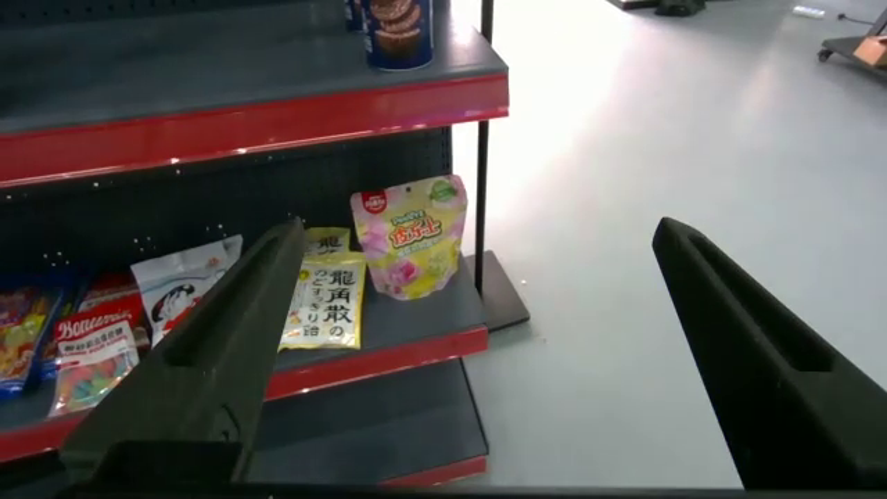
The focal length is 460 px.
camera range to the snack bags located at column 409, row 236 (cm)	68
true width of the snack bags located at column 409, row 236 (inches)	6
